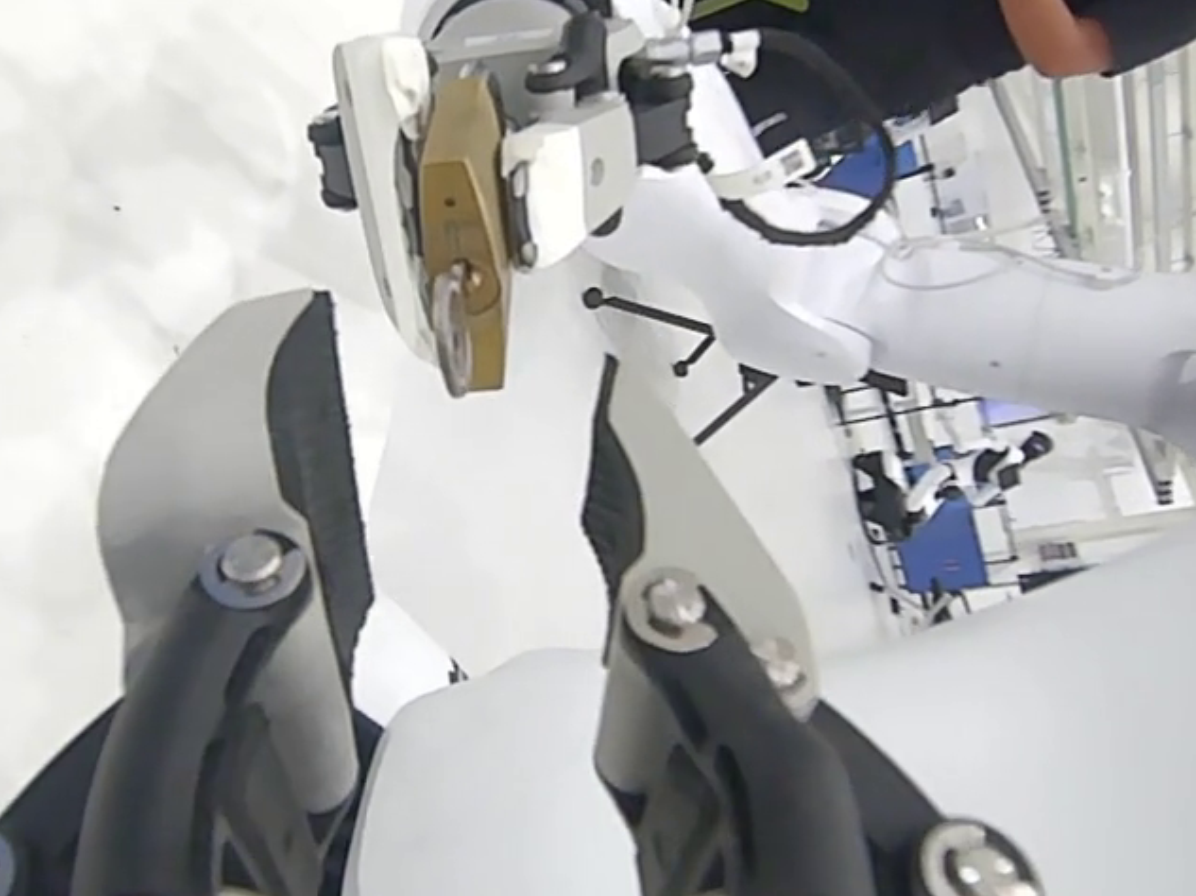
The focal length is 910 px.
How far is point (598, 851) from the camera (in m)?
0.41
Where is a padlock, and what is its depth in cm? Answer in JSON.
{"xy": [460, 206], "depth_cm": 13.9}
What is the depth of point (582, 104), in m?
0.18
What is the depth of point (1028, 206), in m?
5.06
